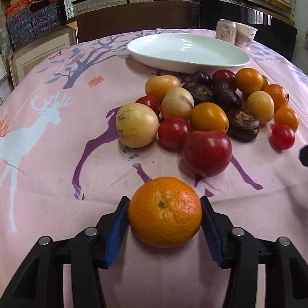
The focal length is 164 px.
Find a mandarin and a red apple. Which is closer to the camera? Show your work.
Mandarin: at (165, 211), depth: about 8.5 cm
Red apple: at (207, 153), depth: about 11.7 cm
Compare the depths: 8.5 < 11.7
Closer: mandarin
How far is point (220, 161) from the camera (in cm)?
12.0
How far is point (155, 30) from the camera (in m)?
0.473
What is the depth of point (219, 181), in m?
0.138
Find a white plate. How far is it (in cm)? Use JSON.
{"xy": [187, 51], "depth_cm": 31.5}
